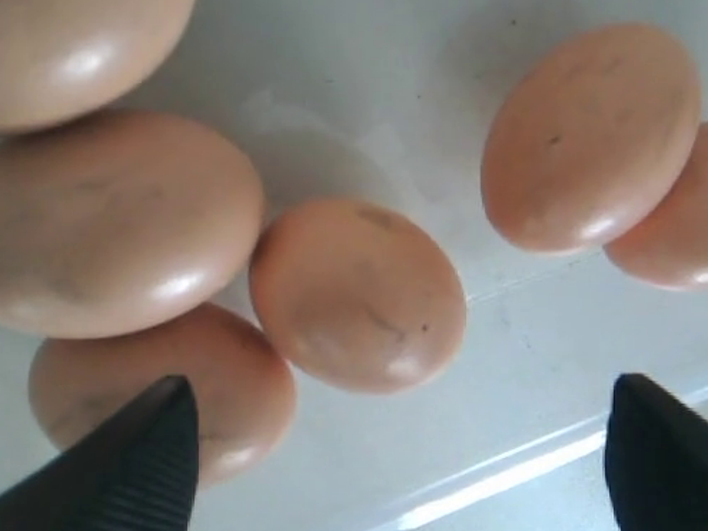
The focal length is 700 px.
### Tell me the distance from the viewpoint to the brown egg @ (x=590, y=143). I need it in cm.
15.2 cm

### To grab the brown egg @ (x=590, y=143), do I steer left or right?
right

### Quick one: in the hand's frame, is the brown egg @ (x=590, y=143) up or down from the tool line, and how far? I need it in cm.
up: 3.7 cm

